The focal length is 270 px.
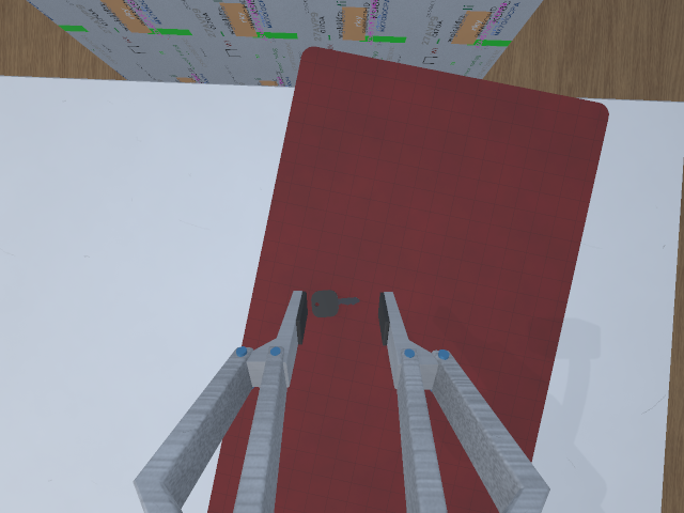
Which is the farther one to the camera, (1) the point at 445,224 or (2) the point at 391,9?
(2) the point at 391,9

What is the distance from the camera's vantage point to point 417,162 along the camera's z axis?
0.26 metres

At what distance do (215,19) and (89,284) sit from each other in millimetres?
587

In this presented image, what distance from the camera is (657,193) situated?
257mm

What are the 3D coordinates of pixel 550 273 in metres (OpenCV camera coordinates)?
(0.198, 0.016, 0.259)

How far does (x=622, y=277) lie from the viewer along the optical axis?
0.26 m

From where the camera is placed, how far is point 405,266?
0.26 m

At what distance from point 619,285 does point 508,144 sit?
170 mm

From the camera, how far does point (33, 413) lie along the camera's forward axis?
0.891ft

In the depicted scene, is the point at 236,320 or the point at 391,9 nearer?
the point at 236,320

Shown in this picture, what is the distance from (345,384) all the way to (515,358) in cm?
16.4

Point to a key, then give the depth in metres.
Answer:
(328, 302), 0.260 metres

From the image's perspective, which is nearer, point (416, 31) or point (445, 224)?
point (445, 224)

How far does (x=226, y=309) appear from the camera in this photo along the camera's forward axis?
0.27m

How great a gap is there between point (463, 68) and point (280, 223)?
2.242ft

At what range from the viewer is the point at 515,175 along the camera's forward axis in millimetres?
259

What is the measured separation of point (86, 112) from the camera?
267 mm

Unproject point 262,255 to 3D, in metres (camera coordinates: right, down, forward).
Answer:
(-0.077, -0.001, 0.265)
